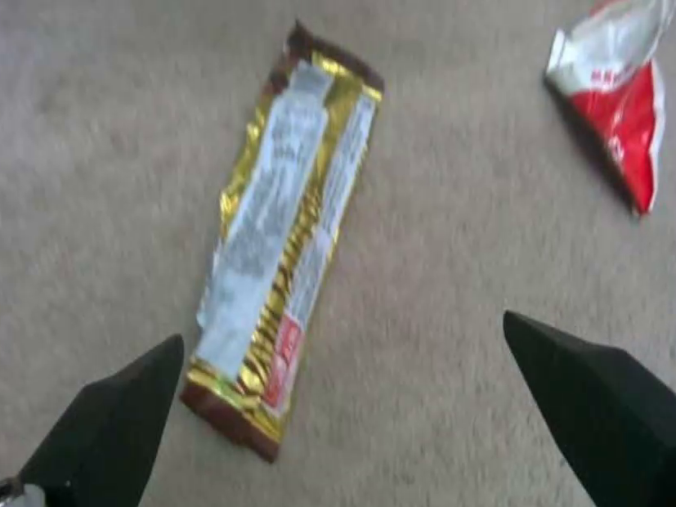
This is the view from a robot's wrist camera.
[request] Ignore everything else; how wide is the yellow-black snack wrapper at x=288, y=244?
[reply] I'd put it at 62 mm.
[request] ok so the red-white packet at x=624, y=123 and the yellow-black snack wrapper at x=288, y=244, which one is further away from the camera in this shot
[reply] The red-white packet is further away.
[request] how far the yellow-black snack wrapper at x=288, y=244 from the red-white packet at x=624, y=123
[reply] They're about 278 mm apart.
